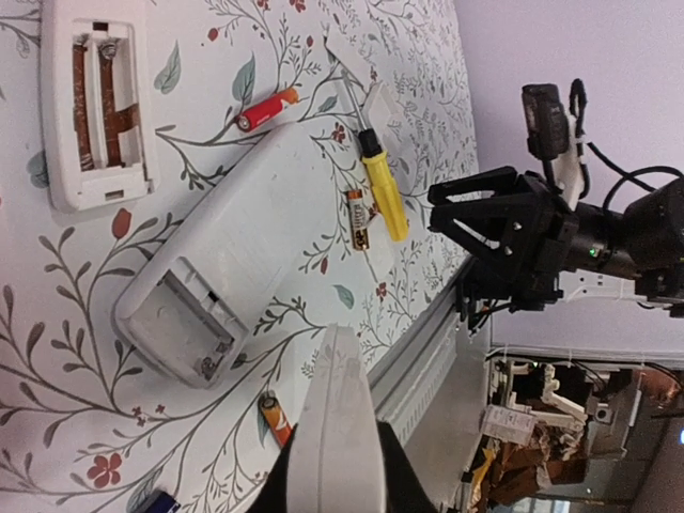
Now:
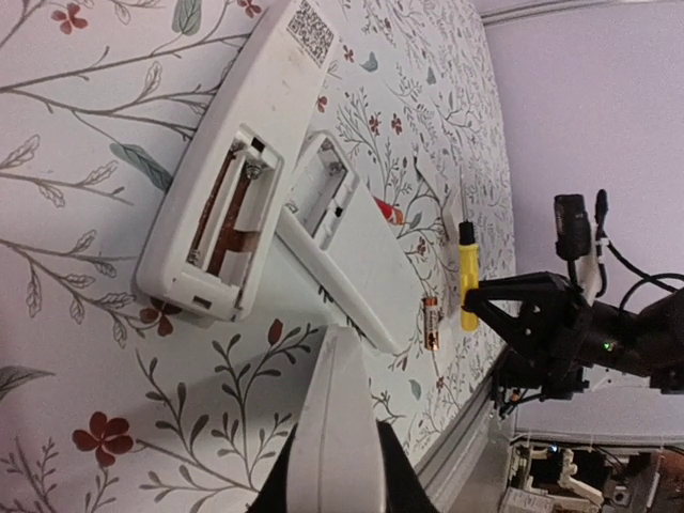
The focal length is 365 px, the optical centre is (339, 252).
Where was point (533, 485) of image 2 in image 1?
[517, 401]
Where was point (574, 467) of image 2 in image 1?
[556, 383]
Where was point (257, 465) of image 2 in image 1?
[119, 383]
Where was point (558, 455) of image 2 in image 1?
[539, 371]
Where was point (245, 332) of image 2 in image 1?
[80, 225]
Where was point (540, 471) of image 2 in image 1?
[522, 387]
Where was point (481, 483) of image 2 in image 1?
[453, 401]
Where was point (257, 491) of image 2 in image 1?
on the gripper
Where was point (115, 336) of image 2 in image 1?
out of view
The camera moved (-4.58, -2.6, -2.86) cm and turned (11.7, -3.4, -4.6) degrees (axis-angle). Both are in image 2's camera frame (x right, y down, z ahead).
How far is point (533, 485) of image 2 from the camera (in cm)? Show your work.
Same point in image 1: (517, 401)
Lens distortion: too large to triangulate
Depth by eye ≈ 109.1 cm
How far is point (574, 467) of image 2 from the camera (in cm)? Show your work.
Same point in image 1: (556, 383)
Lens distortion: too large to triangulate
Depth by eye ≈ 96.5 cm
